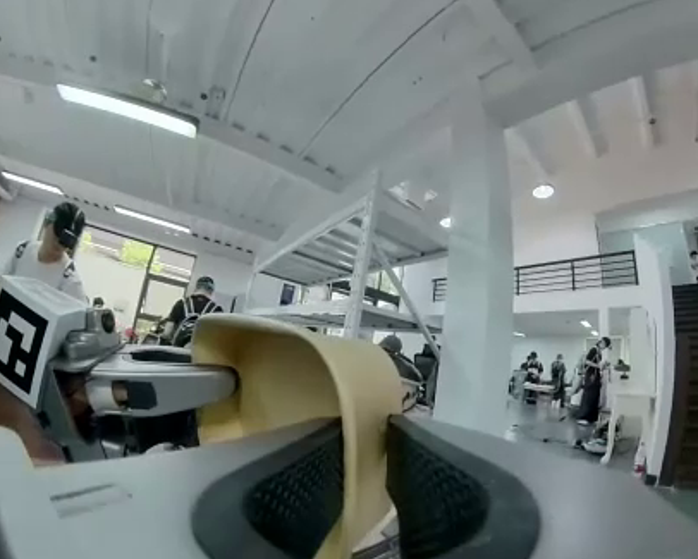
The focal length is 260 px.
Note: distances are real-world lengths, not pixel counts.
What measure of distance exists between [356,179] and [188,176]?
2.216 metres

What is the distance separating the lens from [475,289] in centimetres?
97.6

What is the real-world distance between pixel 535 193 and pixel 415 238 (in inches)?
235.25

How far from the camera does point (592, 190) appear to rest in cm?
452.4

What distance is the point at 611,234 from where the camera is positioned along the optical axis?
4362 millimetres

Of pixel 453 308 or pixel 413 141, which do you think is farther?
pixel 413 141

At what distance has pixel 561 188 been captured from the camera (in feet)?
16.948

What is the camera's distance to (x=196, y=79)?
5.093ft

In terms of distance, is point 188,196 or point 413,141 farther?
point 188,196

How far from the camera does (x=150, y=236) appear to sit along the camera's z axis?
4.911 m

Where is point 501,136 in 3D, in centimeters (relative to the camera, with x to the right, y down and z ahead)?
(86.7, -85.0, 126.3)

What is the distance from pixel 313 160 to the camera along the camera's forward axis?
238.3cm

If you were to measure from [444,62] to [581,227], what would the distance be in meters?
6.107

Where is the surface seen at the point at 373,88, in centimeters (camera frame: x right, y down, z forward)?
(14.1, -127.5, 151.8)

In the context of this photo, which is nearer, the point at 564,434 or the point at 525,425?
the point at 564,434

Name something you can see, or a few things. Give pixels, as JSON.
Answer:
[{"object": "band", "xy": [305, 367]}]

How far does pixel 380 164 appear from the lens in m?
1.980

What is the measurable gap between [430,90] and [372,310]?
1.496 metres
